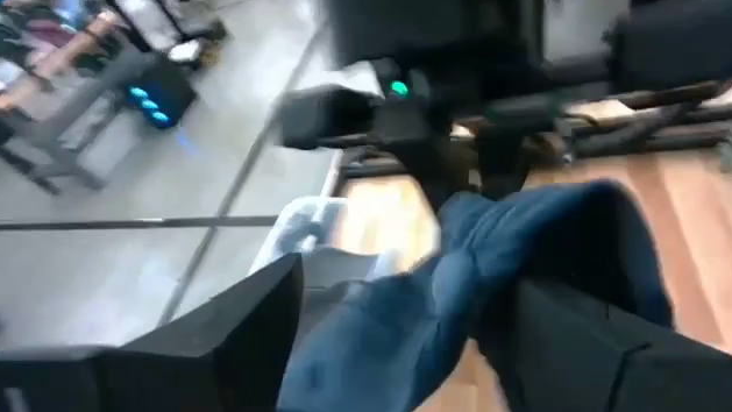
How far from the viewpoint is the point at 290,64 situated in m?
3.311

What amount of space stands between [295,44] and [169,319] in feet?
8.886

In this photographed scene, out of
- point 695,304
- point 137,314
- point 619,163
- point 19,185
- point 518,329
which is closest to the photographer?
point 518,329

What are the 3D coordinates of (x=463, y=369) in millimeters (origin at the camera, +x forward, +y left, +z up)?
(488, -128, -214)

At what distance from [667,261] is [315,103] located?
20.96 inches

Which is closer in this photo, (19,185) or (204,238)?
(204,238)

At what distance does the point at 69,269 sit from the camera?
2.408 m

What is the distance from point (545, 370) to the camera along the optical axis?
8.0 centimetres

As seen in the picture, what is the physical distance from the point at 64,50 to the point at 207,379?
3.795m

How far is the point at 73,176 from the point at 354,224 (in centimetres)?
327.3

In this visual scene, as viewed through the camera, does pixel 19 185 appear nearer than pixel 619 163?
No

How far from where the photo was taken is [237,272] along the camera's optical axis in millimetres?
1896

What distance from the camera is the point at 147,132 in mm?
3406

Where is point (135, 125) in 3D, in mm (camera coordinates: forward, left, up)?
(3501, 2143, 753)

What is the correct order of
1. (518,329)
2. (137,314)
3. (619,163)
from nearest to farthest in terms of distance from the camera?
(518,329) < (619,163) < (137,314)

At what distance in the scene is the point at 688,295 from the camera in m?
0.457

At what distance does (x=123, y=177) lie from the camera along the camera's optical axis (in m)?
2.980

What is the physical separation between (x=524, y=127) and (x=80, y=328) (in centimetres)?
254.8

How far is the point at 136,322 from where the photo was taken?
1.908 meters

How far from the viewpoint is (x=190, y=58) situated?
3662 millimetres

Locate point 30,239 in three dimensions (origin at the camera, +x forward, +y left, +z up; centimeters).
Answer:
(283.3, 253.0, -25.0)

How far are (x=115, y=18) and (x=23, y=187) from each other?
1802mm

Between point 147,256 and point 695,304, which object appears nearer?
point 695,304
